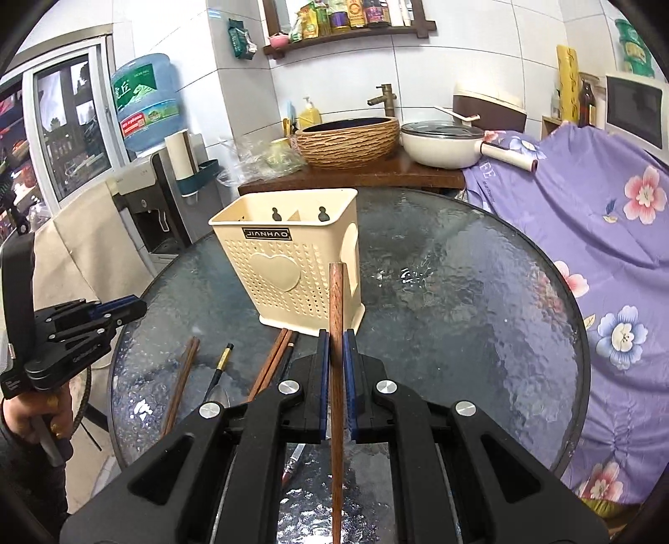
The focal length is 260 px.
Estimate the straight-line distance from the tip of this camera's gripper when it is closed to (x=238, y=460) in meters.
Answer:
0.089

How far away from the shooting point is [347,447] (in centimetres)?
19.3

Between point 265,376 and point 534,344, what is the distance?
316 millimetres

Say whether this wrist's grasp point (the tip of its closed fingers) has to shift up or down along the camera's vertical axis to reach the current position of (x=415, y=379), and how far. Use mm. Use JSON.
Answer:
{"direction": "down", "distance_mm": 75}

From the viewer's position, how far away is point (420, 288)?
0.338 m

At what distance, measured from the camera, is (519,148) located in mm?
528

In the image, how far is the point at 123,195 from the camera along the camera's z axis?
77.1 centimetres

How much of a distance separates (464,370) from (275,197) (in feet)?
0.915

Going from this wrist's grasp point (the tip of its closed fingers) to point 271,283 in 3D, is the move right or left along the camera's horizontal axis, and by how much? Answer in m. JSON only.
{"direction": "left", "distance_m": 0.066}

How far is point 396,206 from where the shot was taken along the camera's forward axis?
548 mm

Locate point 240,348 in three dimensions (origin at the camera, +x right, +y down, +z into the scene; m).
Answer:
(-0.119, 0.100, 0.303)

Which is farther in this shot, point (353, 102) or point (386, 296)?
point (353, 102)

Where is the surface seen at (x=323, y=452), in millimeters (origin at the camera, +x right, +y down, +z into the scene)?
(-10, 166, 191)

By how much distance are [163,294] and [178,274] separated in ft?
0.201

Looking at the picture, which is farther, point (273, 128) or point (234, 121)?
point (273, 128)

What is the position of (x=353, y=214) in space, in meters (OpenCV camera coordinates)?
(0.018, -0.050, 0.232)

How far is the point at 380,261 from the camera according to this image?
399mm

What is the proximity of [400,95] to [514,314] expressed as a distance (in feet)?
3.396

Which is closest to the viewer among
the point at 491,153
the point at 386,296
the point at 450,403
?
the point at 450,403

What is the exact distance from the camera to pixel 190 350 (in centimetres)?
30.7

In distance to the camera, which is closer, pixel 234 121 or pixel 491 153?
pixel 491 153

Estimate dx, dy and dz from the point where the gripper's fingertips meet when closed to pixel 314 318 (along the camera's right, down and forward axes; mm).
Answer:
(-23, 17, 154)

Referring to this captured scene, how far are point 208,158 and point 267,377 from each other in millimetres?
973

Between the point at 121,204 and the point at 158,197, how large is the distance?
294 mm

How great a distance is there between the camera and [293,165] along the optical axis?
87.3 cm

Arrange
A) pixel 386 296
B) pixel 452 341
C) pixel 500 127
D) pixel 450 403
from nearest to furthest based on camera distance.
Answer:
pixel 450 403 → pixel 452 341 → pixel 386 296 → pixel 500 127

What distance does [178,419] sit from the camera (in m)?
0.221
